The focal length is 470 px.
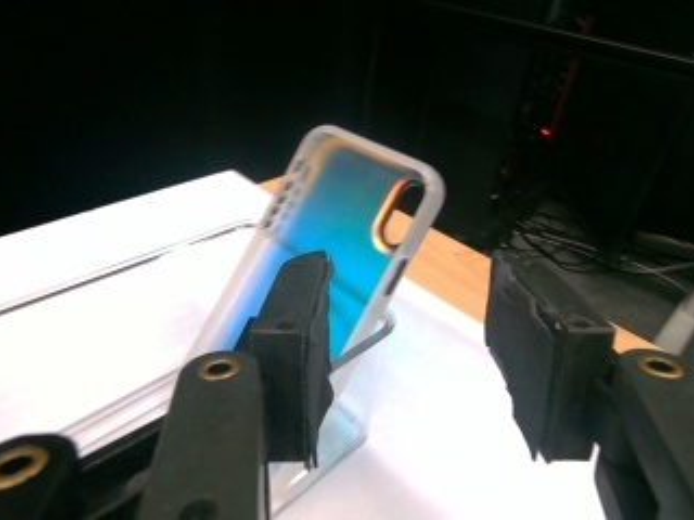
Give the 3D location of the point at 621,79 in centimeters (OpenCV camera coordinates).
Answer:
(86.2, -57.0, 143.4)

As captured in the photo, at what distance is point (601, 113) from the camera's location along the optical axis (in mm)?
1535

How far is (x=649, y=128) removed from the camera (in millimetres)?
1312

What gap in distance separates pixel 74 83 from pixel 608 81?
150.9 centimetres

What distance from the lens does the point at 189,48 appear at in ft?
3.200

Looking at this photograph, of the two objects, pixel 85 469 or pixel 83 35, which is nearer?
pixel 85 469

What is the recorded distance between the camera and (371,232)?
0.642ft

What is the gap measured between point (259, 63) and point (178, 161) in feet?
0.958

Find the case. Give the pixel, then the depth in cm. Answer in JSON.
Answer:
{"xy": [343, 237], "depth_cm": 20.4}

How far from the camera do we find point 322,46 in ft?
3.922

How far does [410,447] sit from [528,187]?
1673 mm

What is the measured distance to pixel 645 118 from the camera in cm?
132.7

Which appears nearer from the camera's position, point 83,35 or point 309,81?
point 83,35

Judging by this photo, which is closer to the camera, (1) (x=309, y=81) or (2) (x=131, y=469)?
(2) (x=131, y=469)

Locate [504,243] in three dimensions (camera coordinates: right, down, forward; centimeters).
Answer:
(56.1, -5.8, 165.6)

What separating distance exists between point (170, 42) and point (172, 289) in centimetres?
81.9

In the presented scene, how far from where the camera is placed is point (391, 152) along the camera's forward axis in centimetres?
19.9

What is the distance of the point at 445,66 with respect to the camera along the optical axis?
4.365 feet
